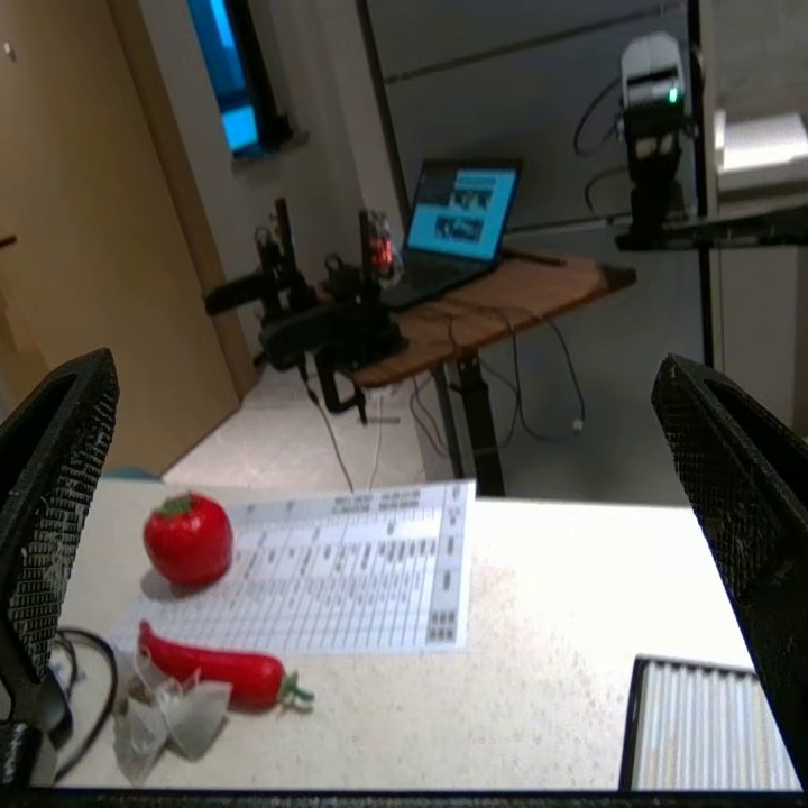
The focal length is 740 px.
[request] Considering the location of the tea bag at <170, 717>, what displacement along the camera's left/right, up/down and forward/back would the red pepper at <216, 667> need to reach it?
[reply] 1.0 inches to the left; 1.0 inches down; 0.9 inches back
[request] In which direction, left or right, would the tomato at <186, 540> need to slide to be horizontally centred in this wrist-camera image?
[reply] right
[request] Does the tomato at <186, 540> exceed the width that fits between gripper fingers opened to 1.7 inches?
[reply] yes
